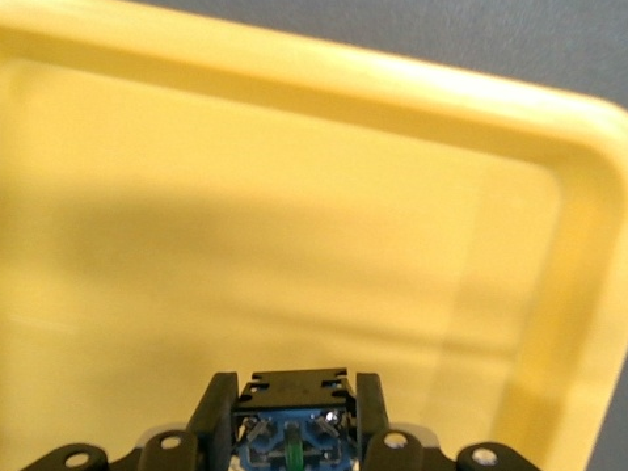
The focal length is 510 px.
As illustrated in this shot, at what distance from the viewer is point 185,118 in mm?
189

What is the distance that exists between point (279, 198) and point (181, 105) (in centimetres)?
5.0

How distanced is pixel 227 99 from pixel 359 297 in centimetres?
9.0

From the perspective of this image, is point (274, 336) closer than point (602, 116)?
No

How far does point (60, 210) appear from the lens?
198mm

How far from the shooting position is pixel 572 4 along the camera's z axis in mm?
174

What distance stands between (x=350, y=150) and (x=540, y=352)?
0.349 ft

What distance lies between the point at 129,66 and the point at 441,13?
112mm

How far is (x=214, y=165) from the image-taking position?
19.2cm

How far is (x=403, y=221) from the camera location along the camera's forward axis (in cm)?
19.3

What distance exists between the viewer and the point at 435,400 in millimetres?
208

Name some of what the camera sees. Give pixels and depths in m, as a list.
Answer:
- yellow-capped button (293, 446): 0.134 m

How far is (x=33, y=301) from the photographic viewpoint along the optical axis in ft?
0.677

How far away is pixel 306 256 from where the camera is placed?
19.7 centimetres

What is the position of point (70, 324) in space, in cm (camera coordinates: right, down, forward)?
(-10.0, 3.6, 20.8)

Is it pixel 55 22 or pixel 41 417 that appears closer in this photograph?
pixel 55 22

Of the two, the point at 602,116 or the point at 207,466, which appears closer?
the point at 207,466

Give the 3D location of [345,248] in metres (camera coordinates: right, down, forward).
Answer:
(0.012, 0.005, 0.196)
